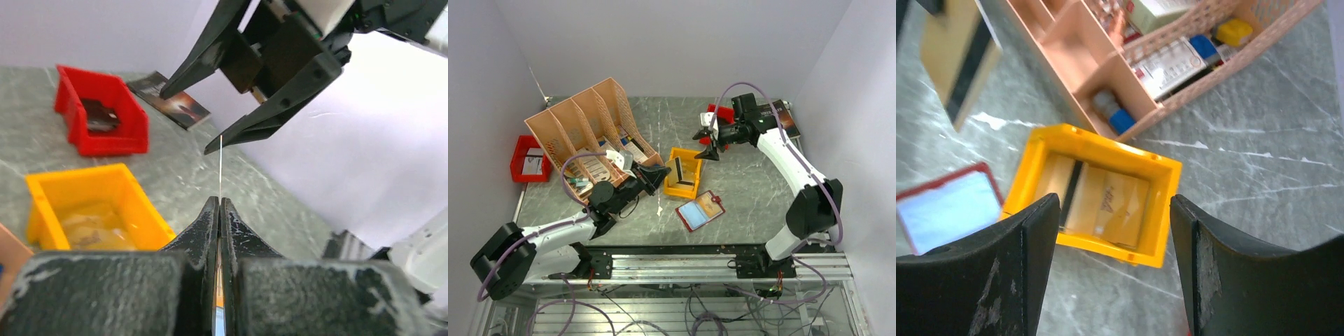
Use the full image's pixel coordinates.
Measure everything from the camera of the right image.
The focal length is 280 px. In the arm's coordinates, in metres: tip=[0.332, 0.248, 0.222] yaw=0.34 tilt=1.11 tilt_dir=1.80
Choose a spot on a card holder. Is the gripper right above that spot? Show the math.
Card holder: pixel (945, 205)
Where the gripper would land: (1085, 213)
Error right in the image ≈ -0.160 m
Error up in the image ≈ 0.004 m
Image right, in the arm's axes = (cos(yaw), sin(yaw)) = (cos(0.34), sin(0.34)) = (0.943, 0.333)
Image up, in the arm's axes = (-sin(yaw), cos(yaw)) = (-0.333, 0.943)
Move = error right * image right + error up * image up = -0.160 * (0.943, 0.333) + 0.004 * (-0.333, 0.943) = (-0.152, -0.050) m
Target = tip + move = (0.332, 0.248) + (-0.152, -0.050) = (0.180, 0.198) m
Distance to move = sqrt((-0.152)^2 + (-0.050)^2) = 0.160 m
Lined up (within 0.02 m)? 0.160 >= 0.02, so no
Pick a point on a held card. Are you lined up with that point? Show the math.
Held card: pixel (962, 63)
Where the gripper would land: (1085, 213)
Error right in the image ≈ -0.079 m
Error up in the image ≈ 0.056 m
Image right, in the arm's axes = (cos(yaw), sin(yaw)) = (cos(0.34), sin(0.34)) = (0.943, 0.333)
Image up, in the arm's axes = (-sin(yaw), cos(yaw)) = (-0.333, 0.943)
Move = error right * image right + error up * image up = -0.079 * (0.943, 0.333) + 0.056 * (-0.333, 0.943) = (-0.093, 0.027) m
Target = tip + move = (0.332, 0.248) + (-0.093, 0.027) = (0.239, 0.275) m
Distance to move = sqrt((-0.093)^2 + 0.027^2) = 0.097 m
Lined up (within 0.02 m)? 0.097 >= 0.02, so no
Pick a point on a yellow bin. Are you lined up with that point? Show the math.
Yellow bin: pixel (1106, 247)
Where the gripper would land: (1085, 213)
Error right in the image ≈ 0.017 m
Error up in the image ≈ -0.036 m
Image right, in the arm's axes = (cos(yaw), sin(yaw)) = (cos(0.34), sin(0.34)) = (0.943, 0.333)
Image up, in the arm's axes = (-sin(yaw), cos(yaw)) = (-0.333, 0.943)
Move = error right * image right + error up * image up = 0.017 * (0.943, 0.333) + (-0.036) * (-0.333, 0.943) = (0.028, -0.028) m
Target = tip + move = (0.332, 0.248) + (0.028, -0.028) = (0.360, 0.220) m
Distance to move = sqrt(0.028^2 + (-0.028)^2) = 0.040 m
Lined up (within 0.02 m)? 0.040 >= 0.02, so no
